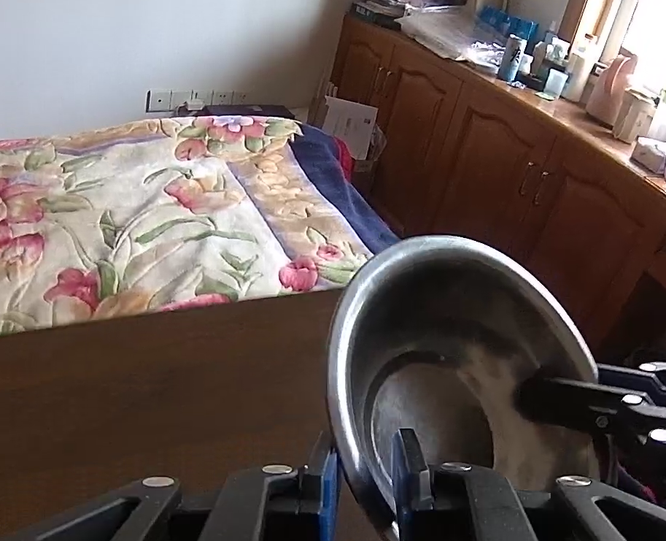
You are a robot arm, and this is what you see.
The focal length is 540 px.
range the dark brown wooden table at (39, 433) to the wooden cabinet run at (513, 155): 1406 millimeters
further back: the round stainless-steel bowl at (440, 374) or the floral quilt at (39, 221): the floral quilt
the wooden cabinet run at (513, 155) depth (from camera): 1447 millimeters
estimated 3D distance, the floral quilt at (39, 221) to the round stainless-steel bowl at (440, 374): 922 millimeters
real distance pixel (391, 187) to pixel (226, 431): 1685 millimeters
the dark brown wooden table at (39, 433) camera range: 288 millimeters
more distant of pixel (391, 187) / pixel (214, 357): pixel (391, 187)
